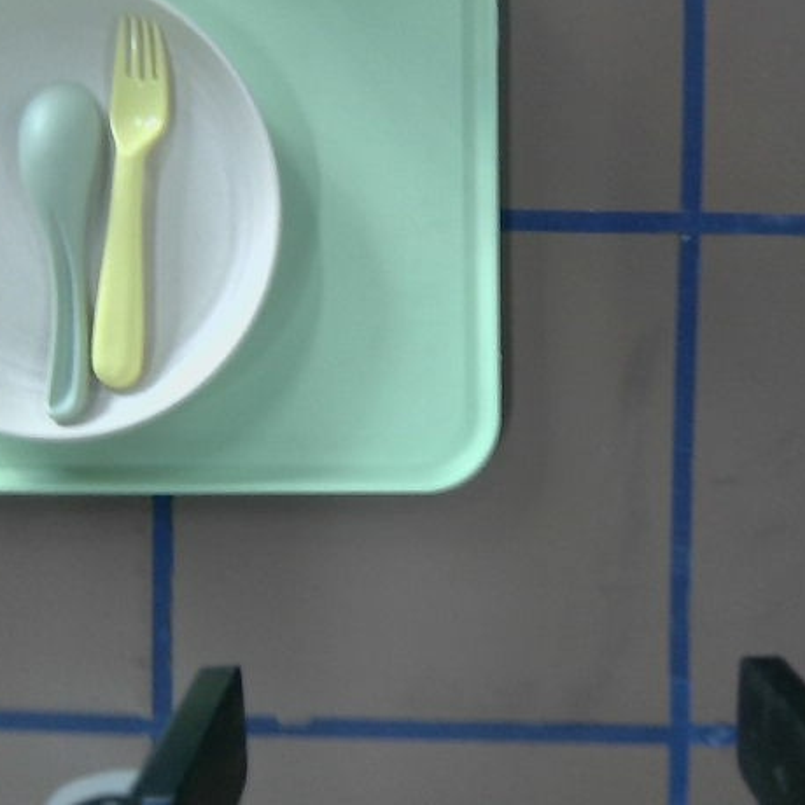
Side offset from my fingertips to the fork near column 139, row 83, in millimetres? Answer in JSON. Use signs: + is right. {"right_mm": -142}
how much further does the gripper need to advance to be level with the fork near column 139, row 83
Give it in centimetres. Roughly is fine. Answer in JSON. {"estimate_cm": 22}
